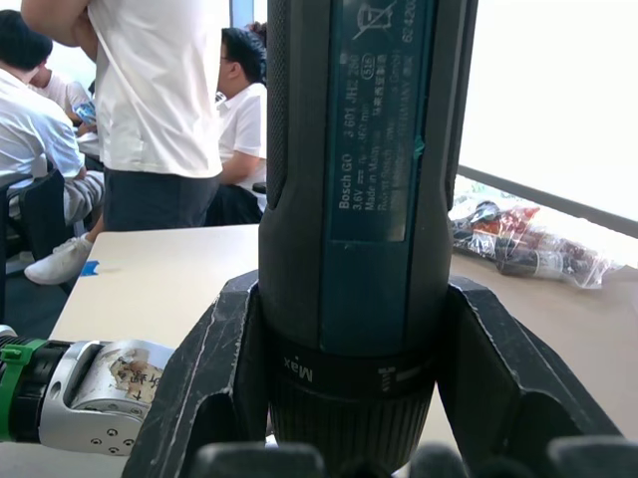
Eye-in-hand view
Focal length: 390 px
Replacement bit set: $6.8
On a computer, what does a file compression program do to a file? Makes it take up less space
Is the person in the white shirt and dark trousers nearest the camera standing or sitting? That person is standing.
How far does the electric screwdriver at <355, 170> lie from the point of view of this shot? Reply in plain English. The electric screwdriver at <355, 170> has a depth from the camera of 0.060 metres.
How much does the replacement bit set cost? The replacement bit set costs $6.8.
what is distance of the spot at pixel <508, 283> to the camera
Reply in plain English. Measured from the camera, the spot at pixel <508, 283> is 0.536 metres away.
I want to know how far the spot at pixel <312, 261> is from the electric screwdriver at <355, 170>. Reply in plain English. The actual distance between the spot at pixel <312, 261> and the electric screwdriver at <355, 170> is close to 0.016 metres.
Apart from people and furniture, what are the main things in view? Bosch power tool, black gripper jaws, clear plastic bag
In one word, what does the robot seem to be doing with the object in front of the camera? Holding
